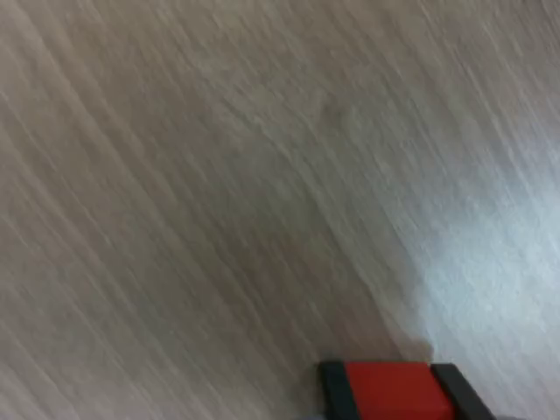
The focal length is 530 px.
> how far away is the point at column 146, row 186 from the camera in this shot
Roughly 14.5 centimetres.
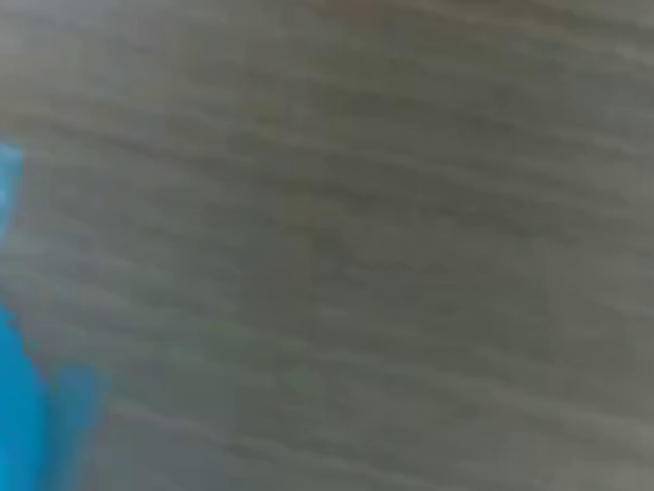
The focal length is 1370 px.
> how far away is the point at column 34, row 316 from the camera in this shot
Roughly 25.4 centimetres.
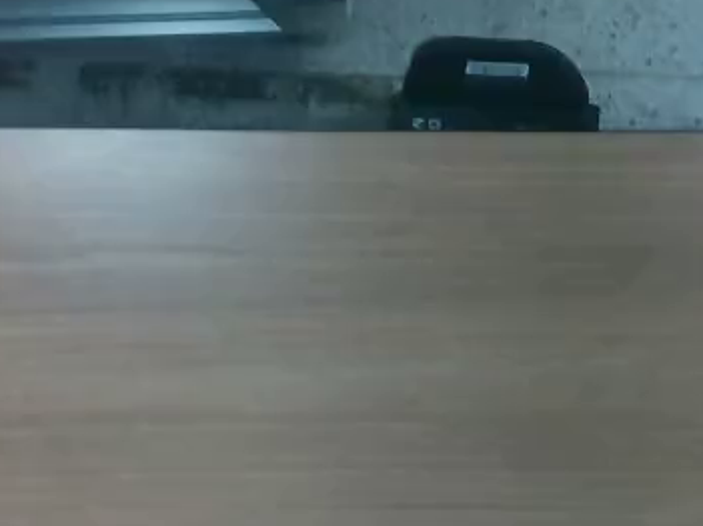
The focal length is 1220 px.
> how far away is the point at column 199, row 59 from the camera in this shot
Roughly 129.0 centimetres.
